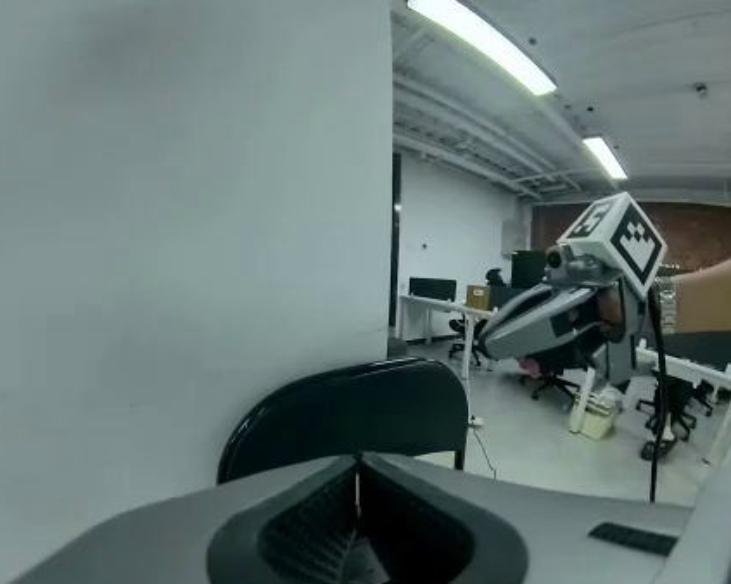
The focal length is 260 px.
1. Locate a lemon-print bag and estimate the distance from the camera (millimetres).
I can't tell, because I don't see any lemon-print bag.
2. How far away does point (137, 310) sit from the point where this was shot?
225 millimeters
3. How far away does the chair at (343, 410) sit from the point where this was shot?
320 millimeters
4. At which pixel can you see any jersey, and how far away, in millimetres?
I'd need a view that shows the jersey, and this one doesn't.
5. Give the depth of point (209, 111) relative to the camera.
241 millimeters
